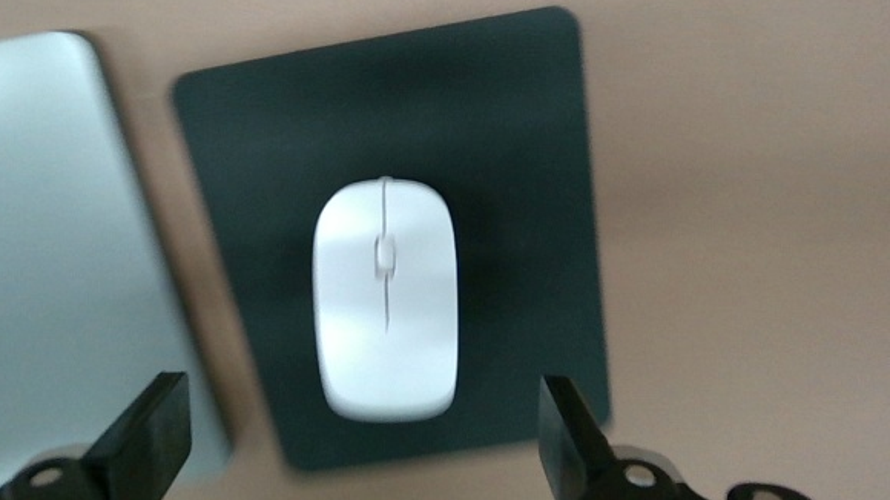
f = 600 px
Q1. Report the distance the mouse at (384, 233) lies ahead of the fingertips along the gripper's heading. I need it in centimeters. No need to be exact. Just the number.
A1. 8

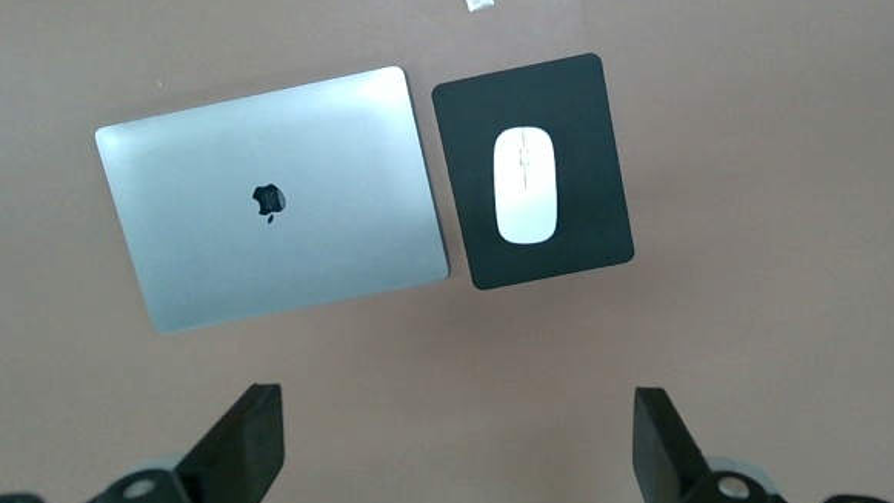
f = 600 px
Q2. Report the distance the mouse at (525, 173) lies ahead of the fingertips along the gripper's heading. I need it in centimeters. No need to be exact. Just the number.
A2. 41

